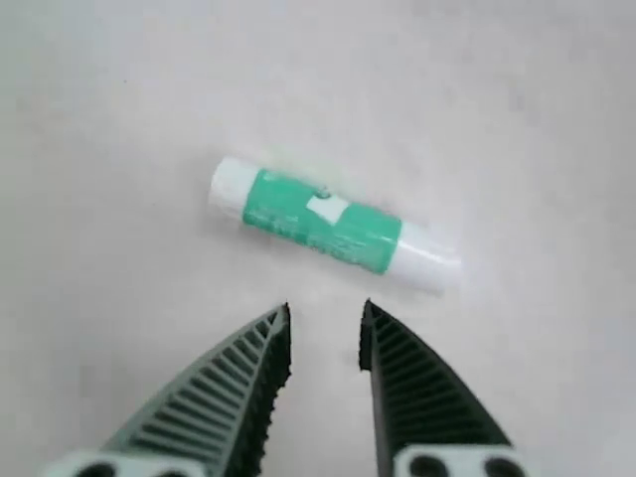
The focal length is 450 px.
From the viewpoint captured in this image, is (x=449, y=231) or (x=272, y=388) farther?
(x=449, y=231)

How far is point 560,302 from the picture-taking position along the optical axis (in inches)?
6.07

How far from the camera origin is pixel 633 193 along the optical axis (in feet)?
0.467

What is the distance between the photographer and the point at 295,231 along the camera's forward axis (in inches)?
5.68

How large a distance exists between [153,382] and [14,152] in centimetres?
10.5

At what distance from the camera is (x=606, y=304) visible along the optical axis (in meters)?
0.152

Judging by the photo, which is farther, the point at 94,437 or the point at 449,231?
the point at 94,437

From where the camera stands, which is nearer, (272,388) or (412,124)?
(272,388)

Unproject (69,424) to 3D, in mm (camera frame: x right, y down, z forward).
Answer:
(-109, 81, 198)

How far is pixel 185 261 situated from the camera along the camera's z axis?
17.1 centimetres

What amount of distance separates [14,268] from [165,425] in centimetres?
13.7

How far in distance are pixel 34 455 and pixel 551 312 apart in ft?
0.751

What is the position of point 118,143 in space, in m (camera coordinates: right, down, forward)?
(-0.072, -0.035, 0.164)

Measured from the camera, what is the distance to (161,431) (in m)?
0.085

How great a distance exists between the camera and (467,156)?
0.147m

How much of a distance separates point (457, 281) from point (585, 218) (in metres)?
0.045

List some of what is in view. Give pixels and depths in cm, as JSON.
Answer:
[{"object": "glue stick", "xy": [333, 225], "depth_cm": 14.1}]

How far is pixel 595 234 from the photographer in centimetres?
14.7
